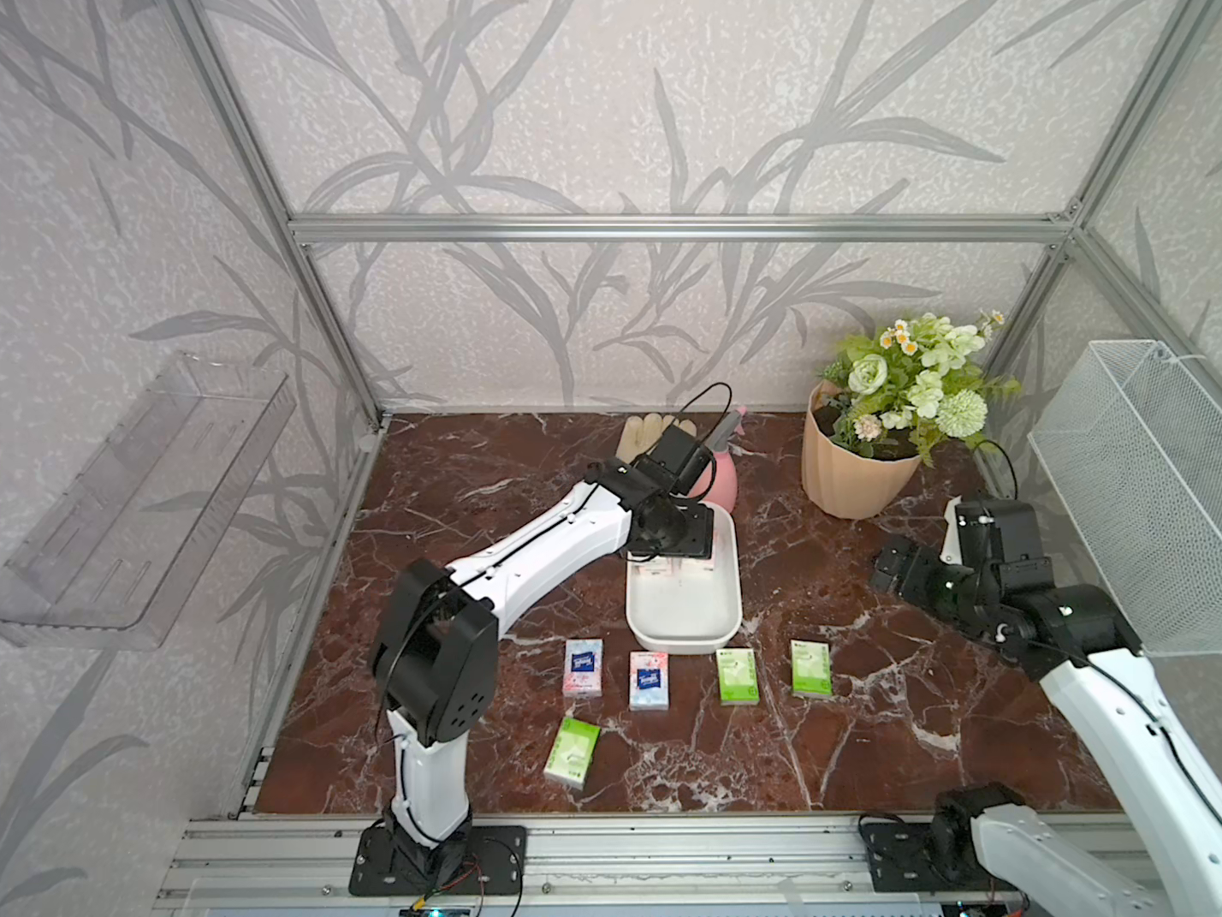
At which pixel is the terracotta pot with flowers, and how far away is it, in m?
(891, 398), 0.875 m
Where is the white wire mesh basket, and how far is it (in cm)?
(1177, 516), 65.1 cm
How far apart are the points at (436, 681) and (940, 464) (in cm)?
98.8
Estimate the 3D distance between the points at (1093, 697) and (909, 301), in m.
0.789
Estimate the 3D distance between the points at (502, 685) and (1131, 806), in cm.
70.4
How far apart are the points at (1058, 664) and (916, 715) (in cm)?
42.4
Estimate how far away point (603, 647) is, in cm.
90.8
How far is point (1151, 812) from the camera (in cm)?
43.0
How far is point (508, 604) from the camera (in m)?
0.502
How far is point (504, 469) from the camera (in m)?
1.141
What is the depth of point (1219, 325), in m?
0.751
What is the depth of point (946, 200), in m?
0.955
